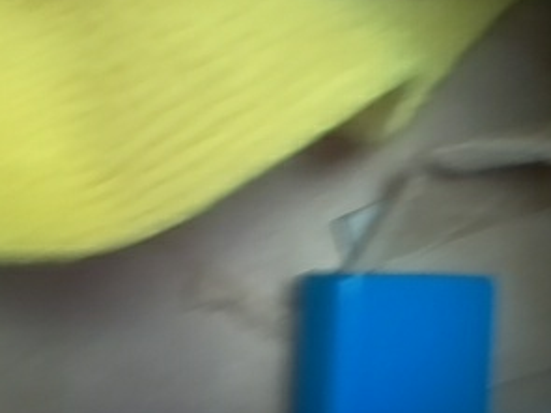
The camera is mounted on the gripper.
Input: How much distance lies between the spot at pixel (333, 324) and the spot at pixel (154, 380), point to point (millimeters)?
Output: Going straight from the spot at pixel (333, 324) to the spot at pixel (154, 380) covers 36 mm.
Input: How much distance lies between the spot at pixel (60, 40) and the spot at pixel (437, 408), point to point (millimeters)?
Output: Going straight from the spot at pixel (60, 40) to the spot at pixel (437, 408) covers 74 mm.
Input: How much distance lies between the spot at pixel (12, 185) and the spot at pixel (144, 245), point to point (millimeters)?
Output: Going straight from the spot at pixel (12, 185) to the spot at pixel (144, 245) covers 47 mm.
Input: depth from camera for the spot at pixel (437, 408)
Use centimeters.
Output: In this image, the depth of the spot at pixel (437, 408) is roughly 9.4 cm.
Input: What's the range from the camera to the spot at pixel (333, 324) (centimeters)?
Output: Relative to the camera, the spot at pixel (333, 324) sits at a depth of 9.0 cm.
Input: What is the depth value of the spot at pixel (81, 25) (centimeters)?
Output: From the lens, the spot at pixel (81, 25) is about 6.3 cm away.
